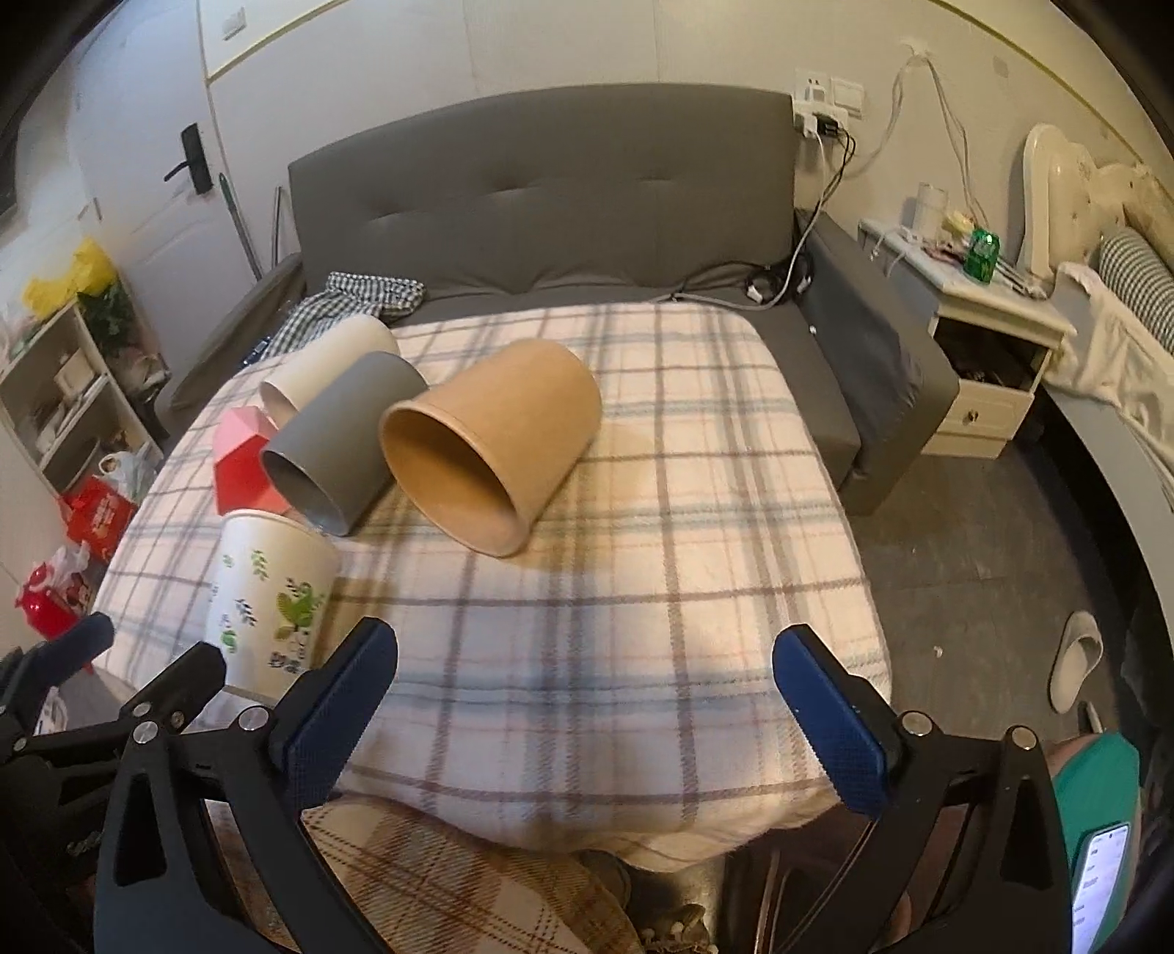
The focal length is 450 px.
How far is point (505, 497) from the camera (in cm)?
24.8
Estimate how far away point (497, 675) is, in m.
0.183
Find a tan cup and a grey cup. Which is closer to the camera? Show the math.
Tan cup: pixel (486, 445), depth: about 17.2 cm
Grey cup: pixel (323, 461), depth: about 20.2 cm
Comparison: 17.2 < 20.2
Answer: tan cup
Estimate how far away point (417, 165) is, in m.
0.724
